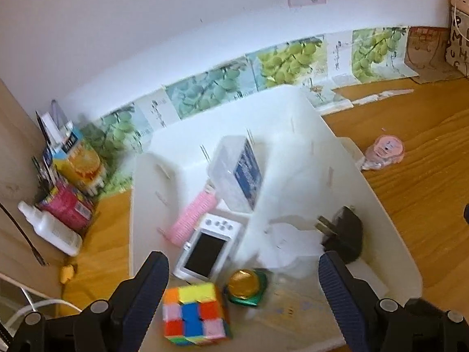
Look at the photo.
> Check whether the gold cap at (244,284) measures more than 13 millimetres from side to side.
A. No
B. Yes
B.
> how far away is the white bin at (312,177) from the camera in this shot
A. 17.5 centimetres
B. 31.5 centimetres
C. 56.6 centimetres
B.
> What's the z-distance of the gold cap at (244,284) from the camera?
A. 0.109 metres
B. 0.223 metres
B.
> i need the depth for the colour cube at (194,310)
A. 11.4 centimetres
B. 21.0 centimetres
B.
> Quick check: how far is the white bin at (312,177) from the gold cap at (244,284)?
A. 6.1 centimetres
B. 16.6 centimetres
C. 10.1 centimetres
B.
